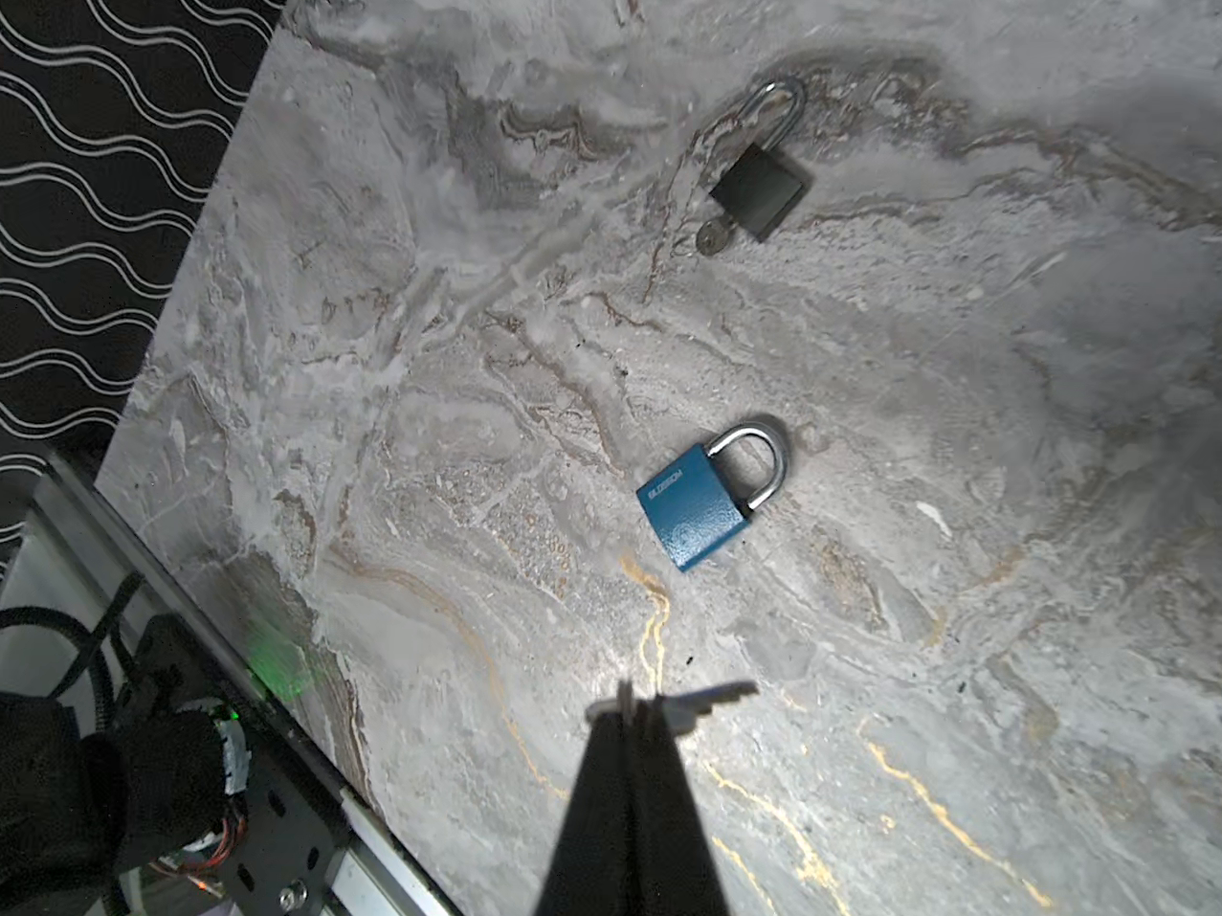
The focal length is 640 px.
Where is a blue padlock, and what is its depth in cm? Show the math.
Pixel: (697, 514)
Edges: (689, 450), (746, 524)
Size in the image = √((746 − 689)² + (524 − 450)²) = 93 px
Real size ≈ 3.6 cm
Distance = focal length × real size ÷ size in the image = 640 × 3.6 ÷ 93 = 24.8 cm
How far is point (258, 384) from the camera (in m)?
0.413
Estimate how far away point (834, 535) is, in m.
0.247
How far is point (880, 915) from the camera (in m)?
0.220
